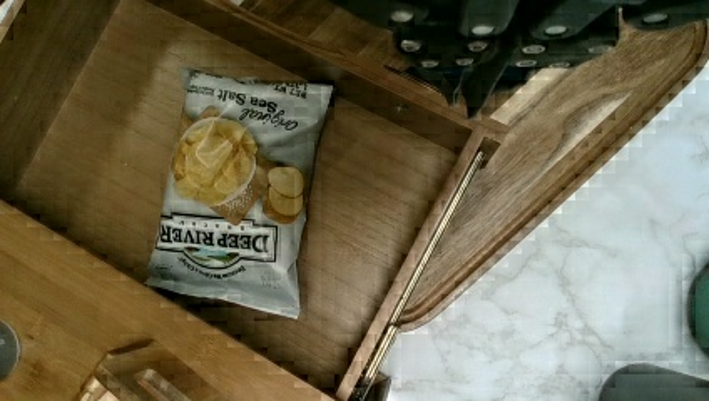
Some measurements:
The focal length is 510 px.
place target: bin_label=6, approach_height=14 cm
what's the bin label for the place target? The bin label is 6.
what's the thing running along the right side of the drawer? It's a metal drawer slide rail.
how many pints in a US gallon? 8 pints
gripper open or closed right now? Can't tell from this view.
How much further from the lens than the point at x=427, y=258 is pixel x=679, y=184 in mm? 67
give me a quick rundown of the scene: The camera is looking down into an open wooden drawer with a bag of Deep River sea salt chips lying in it. Dark mechanical parts hang in at the top of the frame. A white marbled surface shows on the right, next to a wooden panel with a rounded corner.
